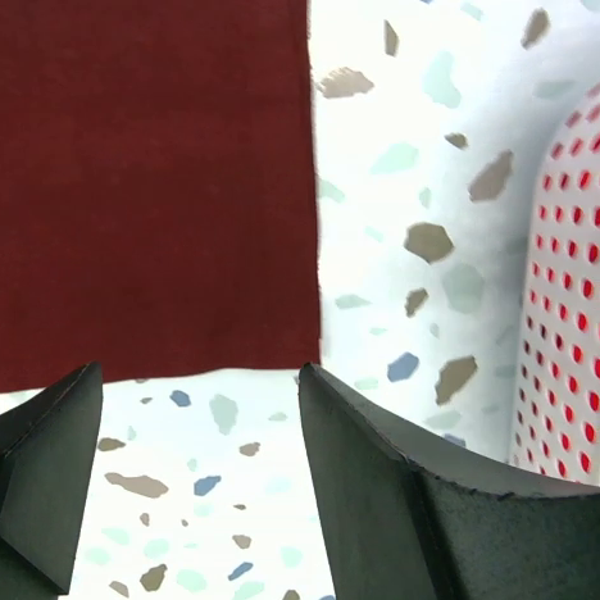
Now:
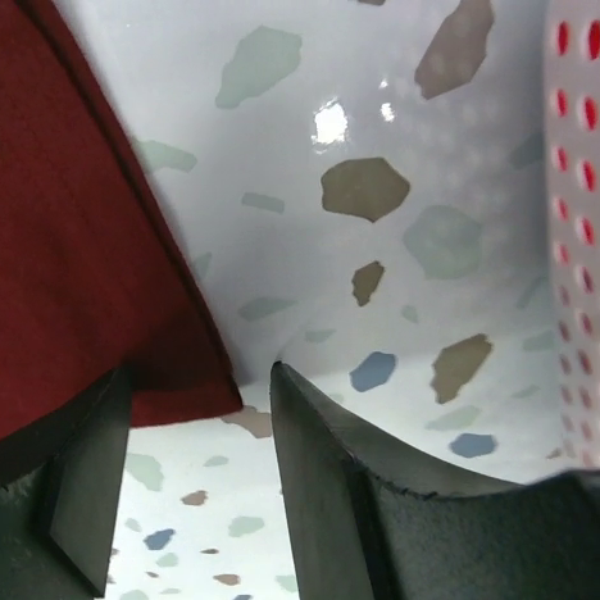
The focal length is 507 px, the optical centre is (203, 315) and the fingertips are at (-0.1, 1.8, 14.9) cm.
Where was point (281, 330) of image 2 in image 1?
[356, 320]
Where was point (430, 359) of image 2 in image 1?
[438, 367]
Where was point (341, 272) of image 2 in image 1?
[402, 290]
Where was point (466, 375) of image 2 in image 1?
[457, 385]
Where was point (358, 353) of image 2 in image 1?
[397, 350]
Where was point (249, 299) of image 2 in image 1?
[344, 293]
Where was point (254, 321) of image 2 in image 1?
[342, 309]
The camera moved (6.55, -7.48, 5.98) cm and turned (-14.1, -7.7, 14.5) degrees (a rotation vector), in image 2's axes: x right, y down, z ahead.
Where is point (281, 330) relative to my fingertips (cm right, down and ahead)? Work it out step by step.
Same point in image 1: (356, 320)
Lens distortion: small
Corrected for the turn = (356, 320) rotated by (14.1, 7.7, -14.5) degrees = (421, 139)
Disparity in y = 139 − 330 = -191 px
Pixels from centre = 139 − 315 = -176 px
Depth = (focal length × move down − pixels from centre × move ahead) / disparity = (507 × (-7.48) − (-176) × 5.98) / (-191) = (-3792.36 − (-1052.48)) / (-191) = -2739.88 / (-191) = 14.3 cm
Right of the camera = (x − centre x) × depth / focal length = (281 − 203) × 14.3 / 507 = 2.2 cm
Down from the camera = (y − centre y) × depth / focal length = (330 − 315) × 14.3 / 507 = 0.4 cm
From the fingertips = (right, down, depth) − fingertips = (2.2, 0.4, 14.3) − (-0.1, 1.8, 14.9) = (2.3, -1.4, -0.6) cm
If I closed now, would that point be between the fingertips? maybe
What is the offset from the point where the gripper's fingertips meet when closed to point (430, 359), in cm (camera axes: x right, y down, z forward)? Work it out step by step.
Same point in image 1: (438, 367)
Lens distortion: small
Corrected for the turn = (438, 367) rotated by (14.1, 7.7, -14.5) degrees = (522, 166)
Disparity in y = 166 − 359 = -193 px
Pixels from centre = 166 − 315 = -149 px
Depth = (focal length × move down − pixels from centre × move ahead) / disparity = (507 × (-7.48) − (-149) × 5.98) / (-193) = (-3792.36 − (-891.02)) / (-193) = -2901.34 / (-193) = 15.0 cm
Right of the camera = (x − centre x) × depth / focal length = (430 − 203) × 15.0 / 507 = 6.7 cm
Down from the camera = (y − centre y) × depth / focal length = (359 − 315) × 15.0 / 507 = 1.3 cm
From the fingertips = (right, down, depth) − fingertips = (6.7, 1.3, 15.0) − (-0.1, 1.8, 14.9) = (6.8, -0.5, 0.1) cm
If I closed now, would that point be between the fingertips? no
